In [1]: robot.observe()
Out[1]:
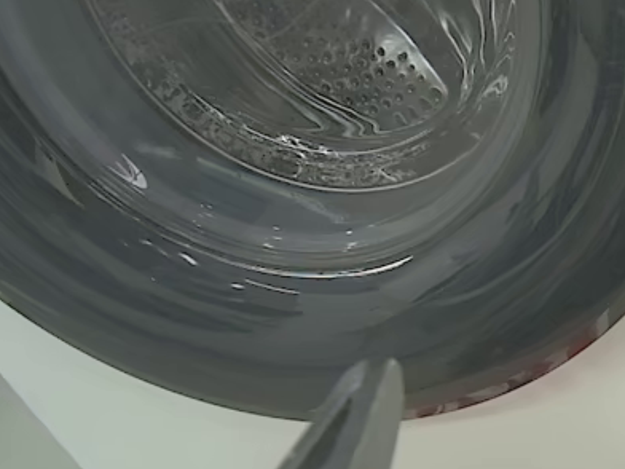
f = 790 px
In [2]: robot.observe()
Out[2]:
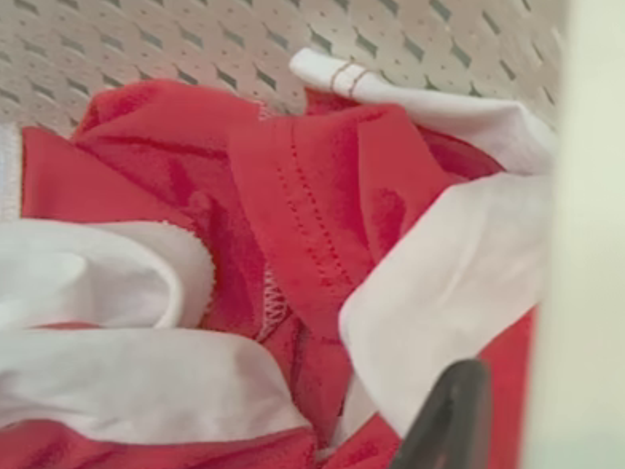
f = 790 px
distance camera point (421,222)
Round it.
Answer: 16 cm
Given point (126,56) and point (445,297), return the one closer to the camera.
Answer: point (445,297)
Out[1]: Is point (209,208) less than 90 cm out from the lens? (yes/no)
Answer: yes
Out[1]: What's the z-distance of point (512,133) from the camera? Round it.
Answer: 42 cm
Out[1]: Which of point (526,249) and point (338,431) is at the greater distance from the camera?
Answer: point (526,249)
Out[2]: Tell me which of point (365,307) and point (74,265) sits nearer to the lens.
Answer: point (365,307)
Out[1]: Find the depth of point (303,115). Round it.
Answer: 50 cm
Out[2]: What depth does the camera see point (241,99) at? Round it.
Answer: 22 cm
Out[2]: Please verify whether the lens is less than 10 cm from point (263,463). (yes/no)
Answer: no
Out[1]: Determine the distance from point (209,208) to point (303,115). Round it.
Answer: 8 cm
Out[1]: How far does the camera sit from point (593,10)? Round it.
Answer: 36 cm
